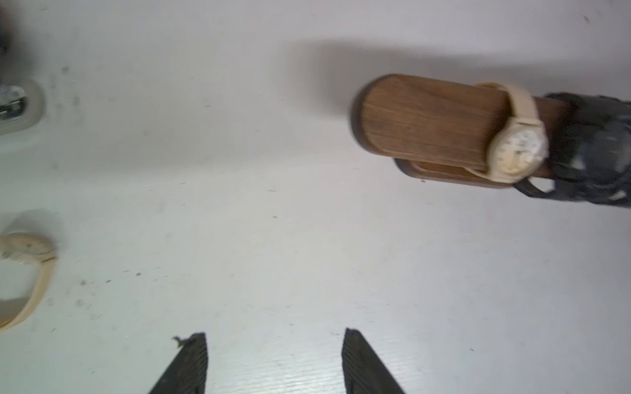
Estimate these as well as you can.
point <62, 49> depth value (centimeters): 21.4
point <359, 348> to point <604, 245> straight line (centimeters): 35.1
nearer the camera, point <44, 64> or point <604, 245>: point <44, 64>
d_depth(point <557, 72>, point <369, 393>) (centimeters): 24.6
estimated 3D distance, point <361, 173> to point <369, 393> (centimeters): 20.5
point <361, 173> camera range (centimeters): 26.7
